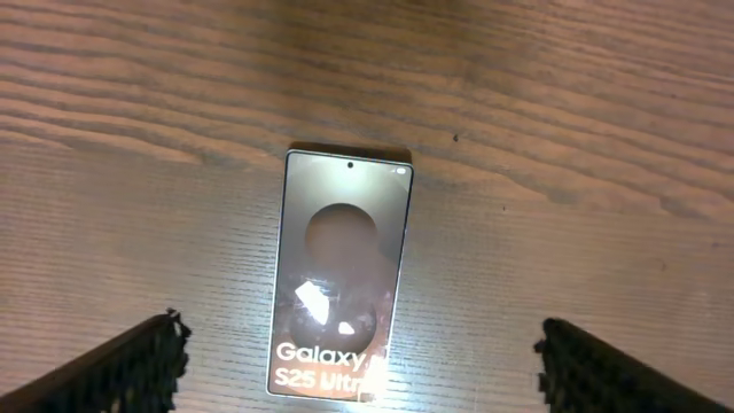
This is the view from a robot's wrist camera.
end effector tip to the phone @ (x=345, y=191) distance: 0.133 metres
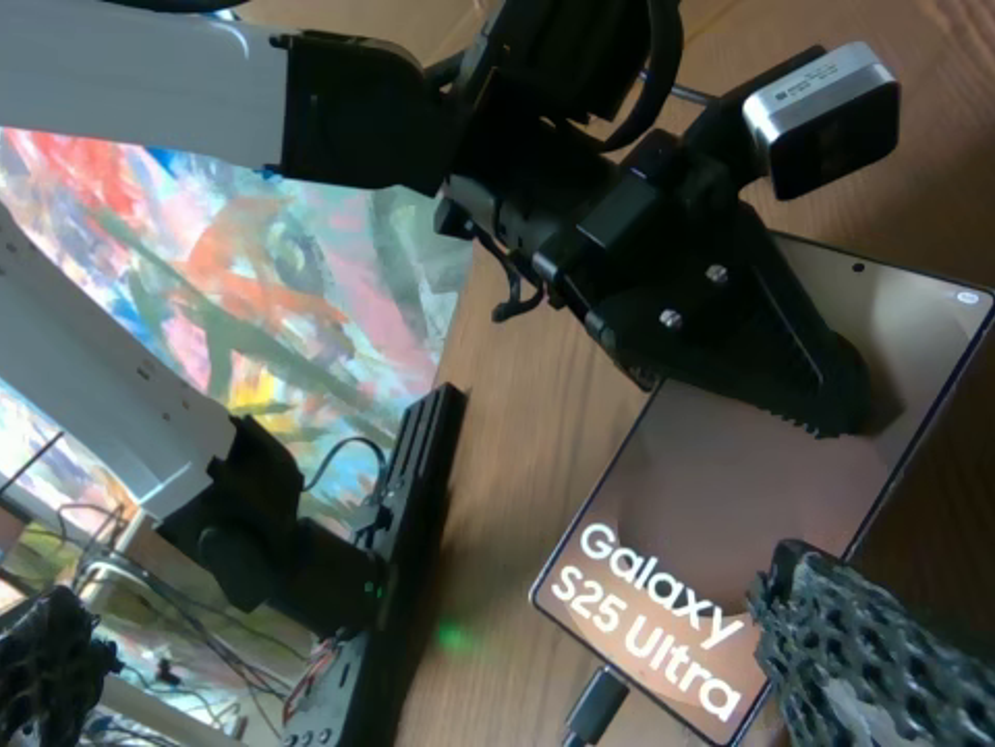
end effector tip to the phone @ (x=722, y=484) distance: 0.158 metres
